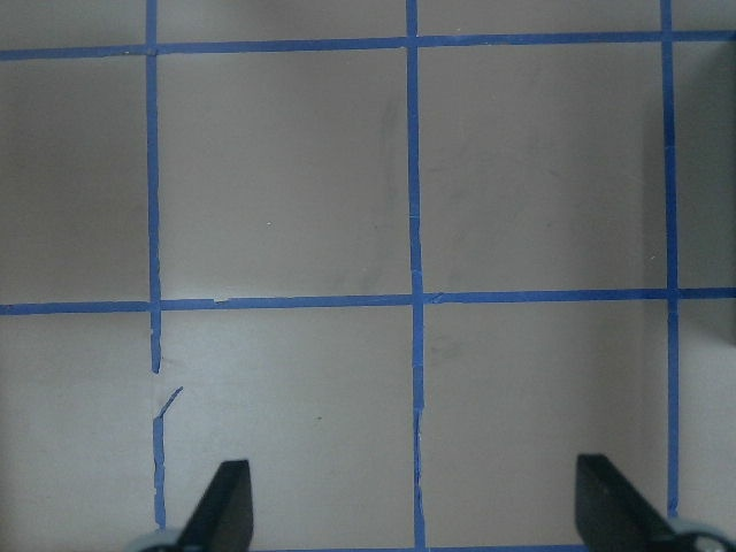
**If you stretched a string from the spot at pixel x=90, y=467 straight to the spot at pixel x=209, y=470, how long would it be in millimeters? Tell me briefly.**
Around 115 mm.

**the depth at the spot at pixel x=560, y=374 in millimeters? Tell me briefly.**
It's roughly 501 mm from the lens.

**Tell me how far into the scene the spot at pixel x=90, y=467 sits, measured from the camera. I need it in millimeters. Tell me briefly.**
That's 505 mm.

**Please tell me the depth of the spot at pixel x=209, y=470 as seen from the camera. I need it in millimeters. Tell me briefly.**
Roughly 505 mm.

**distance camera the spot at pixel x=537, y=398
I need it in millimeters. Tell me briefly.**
About 501 mm.

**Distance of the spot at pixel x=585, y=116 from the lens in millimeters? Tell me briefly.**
The depth is 495 mm.

